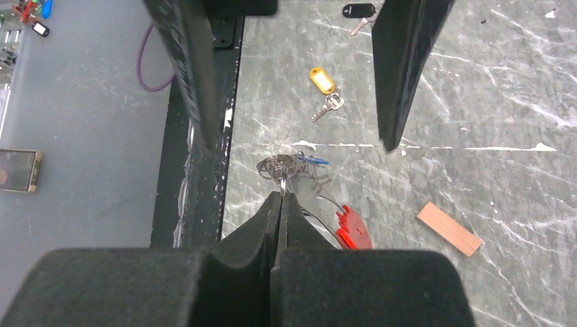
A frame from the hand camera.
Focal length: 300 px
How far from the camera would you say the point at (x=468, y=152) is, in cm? Roughly 37.9 cm.
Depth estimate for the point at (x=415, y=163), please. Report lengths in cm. Roughly 39.3 cm.
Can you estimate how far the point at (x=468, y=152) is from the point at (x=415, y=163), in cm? Roughly 6.7 cm.
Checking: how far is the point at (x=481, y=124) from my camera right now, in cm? Roughly 38.1 cm.
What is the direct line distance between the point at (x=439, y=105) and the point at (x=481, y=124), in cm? Roughly 5.7 cm.
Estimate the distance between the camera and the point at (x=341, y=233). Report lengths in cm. Roughly 39.8 cm.
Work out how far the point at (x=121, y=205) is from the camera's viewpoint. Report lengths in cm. Roughly 48.9 cm.
